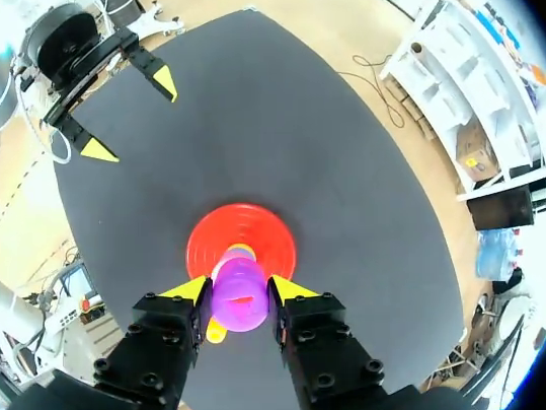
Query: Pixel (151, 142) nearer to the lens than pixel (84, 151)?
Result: no
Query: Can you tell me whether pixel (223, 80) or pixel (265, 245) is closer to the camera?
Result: pixel (265, 245)
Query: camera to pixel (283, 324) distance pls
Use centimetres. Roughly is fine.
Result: approximately 8 cm
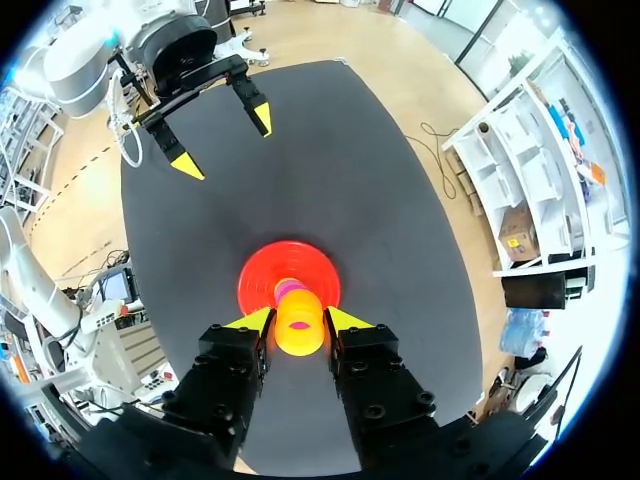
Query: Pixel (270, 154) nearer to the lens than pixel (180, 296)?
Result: no
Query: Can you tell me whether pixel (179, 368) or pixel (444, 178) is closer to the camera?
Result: pixel (179, 368)
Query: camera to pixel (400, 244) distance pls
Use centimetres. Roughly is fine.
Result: approximately 39 cm
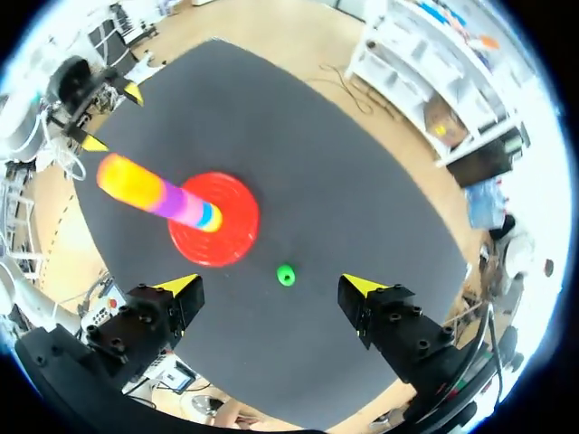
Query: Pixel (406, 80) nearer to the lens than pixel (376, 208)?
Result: no
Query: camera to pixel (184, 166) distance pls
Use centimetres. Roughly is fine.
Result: approximately 35 cm
